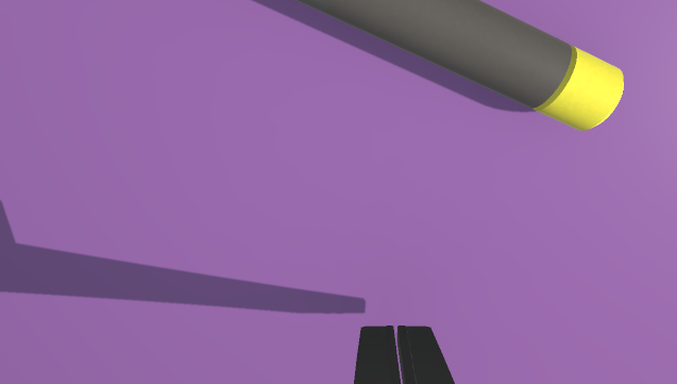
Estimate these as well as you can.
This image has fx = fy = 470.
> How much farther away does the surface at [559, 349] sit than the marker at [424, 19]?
0.040 meters
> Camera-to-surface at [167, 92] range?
0.088 meters
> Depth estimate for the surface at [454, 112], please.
0.088 meters
